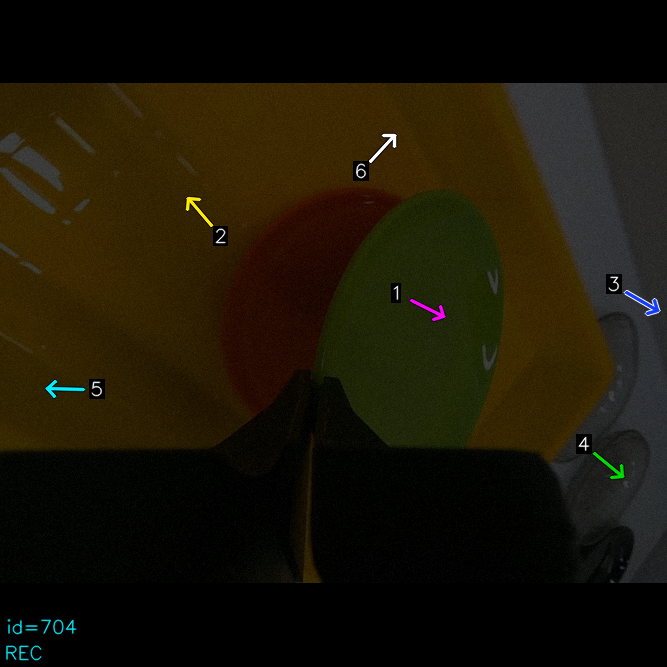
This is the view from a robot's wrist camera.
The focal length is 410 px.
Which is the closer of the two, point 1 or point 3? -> point 1
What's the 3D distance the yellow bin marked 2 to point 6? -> 12.1 cm
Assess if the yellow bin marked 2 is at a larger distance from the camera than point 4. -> no
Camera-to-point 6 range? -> 23.2 cm
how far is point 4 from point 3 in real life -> 22.6 cm
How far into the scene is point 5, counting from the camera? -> 17.2 cm
